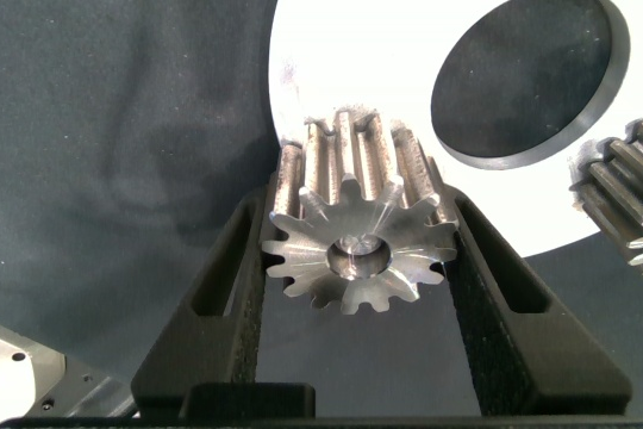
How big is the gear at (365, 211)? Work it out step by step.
Physical size ≈ 5.4 cm
Endpoints: (347, 312), (383, 122)
Size in the image = √((383 - 347)² + (312 - 122)²) = 193 px
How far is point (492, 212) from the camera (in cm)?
13.1
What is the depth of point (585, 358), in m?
0.067
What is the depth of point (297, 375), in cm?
21.0
